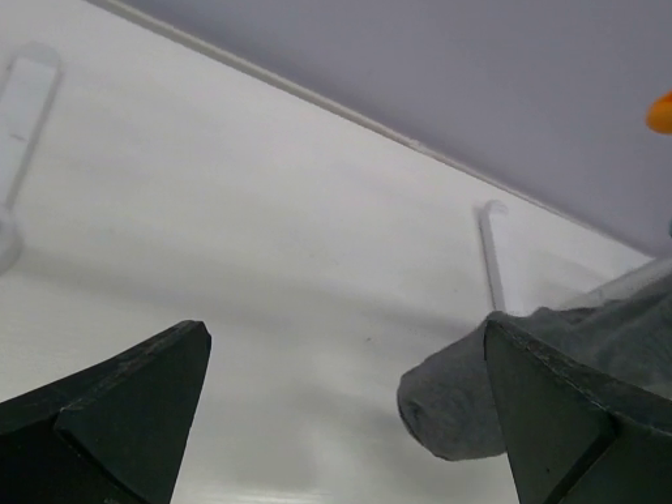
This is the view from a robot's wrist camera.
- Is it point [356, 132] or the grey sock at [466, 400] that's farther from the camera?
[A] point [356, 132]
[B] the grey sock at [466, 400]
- [A] point [356, 132]
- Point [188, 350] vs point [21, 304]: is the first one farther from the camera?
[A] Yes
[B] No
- [B] No
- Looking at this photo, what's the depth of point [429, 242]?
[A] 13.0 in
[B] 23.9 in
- [B] 23.9 in
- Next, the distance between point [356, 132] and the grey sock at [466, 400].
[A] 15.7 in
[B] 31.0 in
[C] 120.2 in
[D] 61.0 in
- [A] 15.7 in
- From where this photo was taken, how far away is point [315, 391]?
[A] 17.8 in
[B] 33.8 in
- [A] 17.8 in
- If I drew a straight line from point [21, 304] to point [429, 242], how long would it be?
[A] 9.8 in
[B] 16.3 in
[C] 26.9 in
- [B] 16.3 in
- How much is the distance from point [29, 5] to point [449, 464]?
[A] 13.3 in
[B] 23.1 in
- [B] 23.1 in
